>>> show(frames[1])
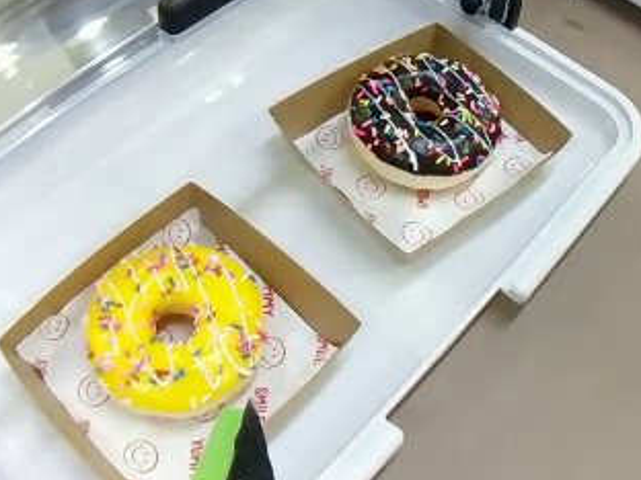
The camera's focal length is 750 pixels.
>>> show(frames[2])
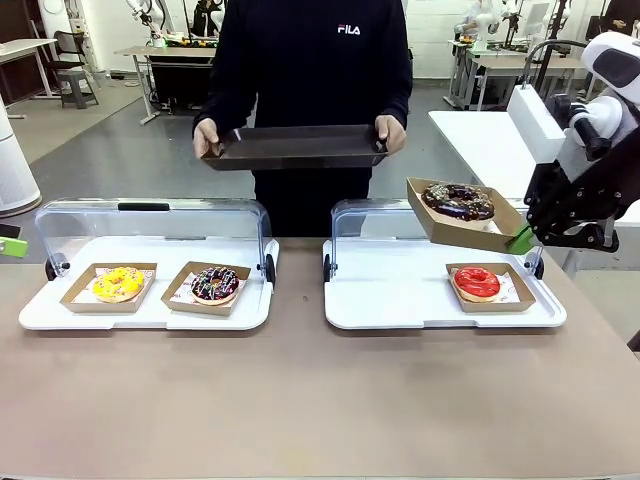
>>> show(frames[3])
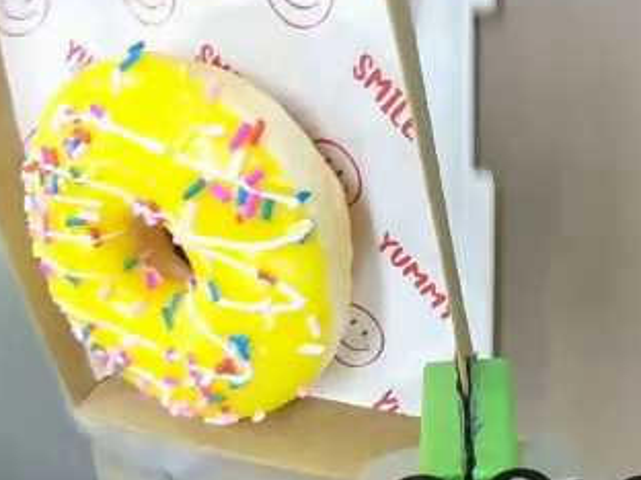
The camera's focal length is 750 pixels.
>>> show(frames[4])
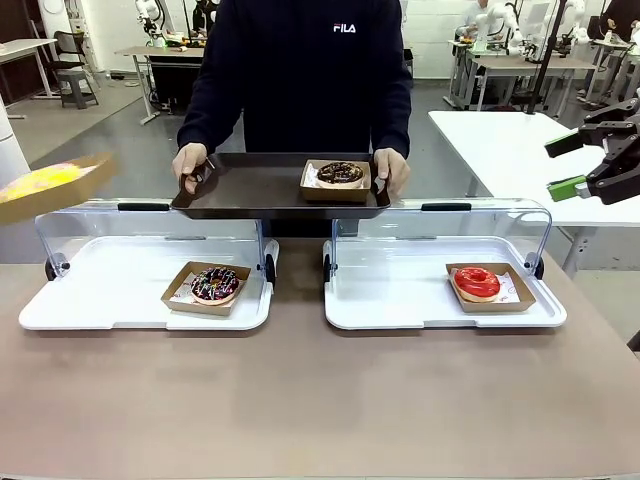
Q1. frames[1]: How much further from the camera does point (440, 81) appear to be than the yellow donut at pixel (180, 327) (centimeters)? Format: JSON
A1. {"estimate_cm": 6.6}

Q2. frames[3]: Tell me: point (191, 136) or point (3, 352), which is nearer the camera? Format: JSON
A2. {"estimate": "point (191, 136)"}

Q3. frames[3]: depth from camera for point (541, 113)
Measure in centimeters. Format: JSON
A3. {"estimate_cm": 43.6}

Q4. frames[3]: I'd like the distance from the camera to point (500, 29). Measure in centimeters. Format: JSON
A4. {"estimate_cm": 43.6}

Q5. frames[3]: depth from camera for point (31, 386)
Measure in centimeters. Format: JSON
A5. {"estimate_cm": 224.1}

